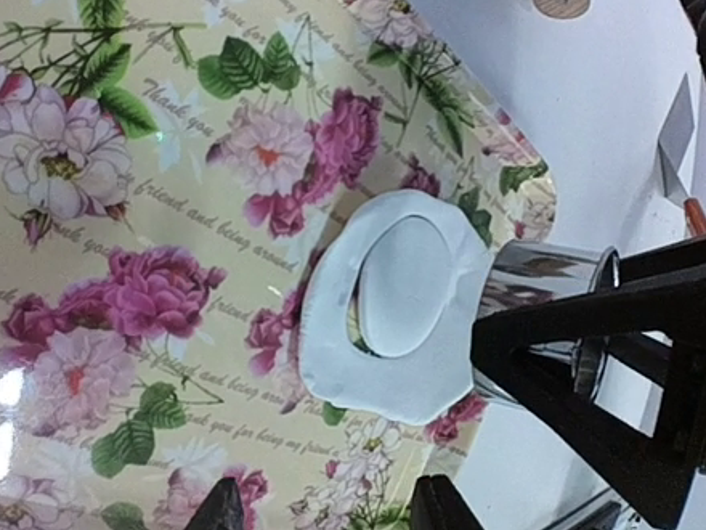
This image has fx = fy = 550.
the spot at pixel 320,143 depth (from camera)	18.1 centimeters
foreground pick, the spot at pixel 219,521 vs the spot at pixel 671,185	the spot at pixel 219,521
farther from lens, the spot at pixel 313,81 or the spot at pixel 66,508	the spot at pixel 313,81
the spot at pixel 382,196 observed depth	19.5 centimeters
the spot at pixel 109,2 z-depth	12.5 centimeters
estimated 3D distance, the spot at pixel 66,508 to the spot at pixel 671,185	54.1 centimeters
